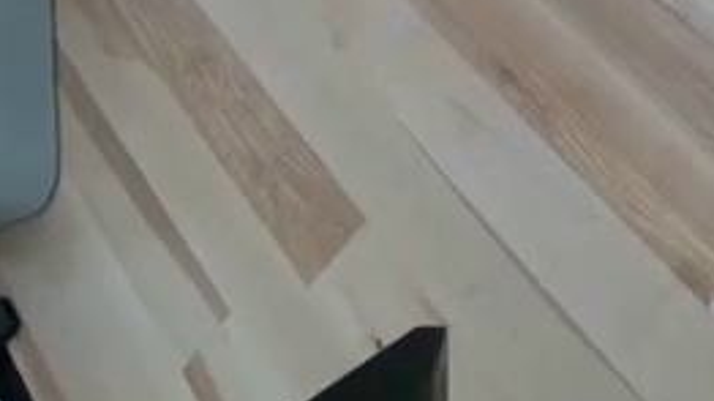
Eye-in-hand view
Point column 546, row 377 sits 36.4 cm from the camera.
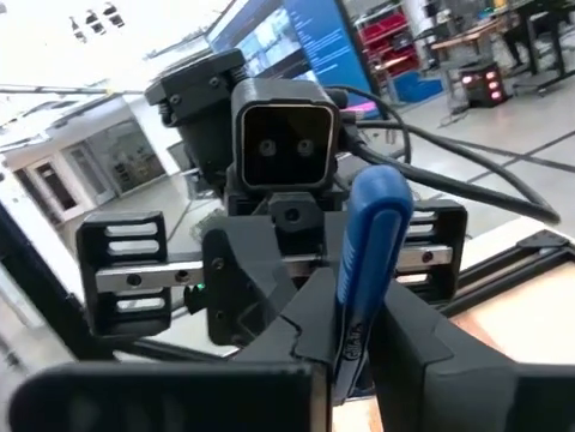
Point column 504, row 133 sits 371.5 cm from the camera.
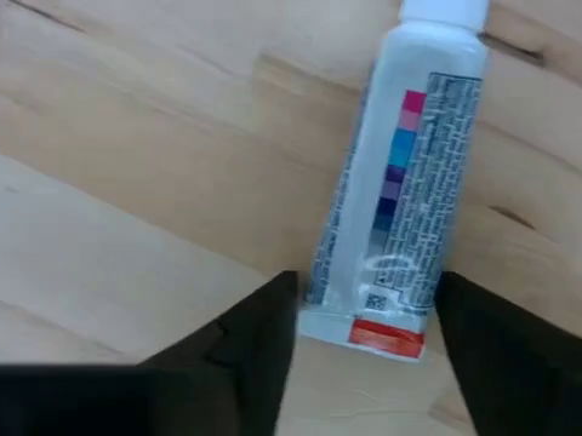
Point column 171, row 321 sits 11.3 cm from the camera.
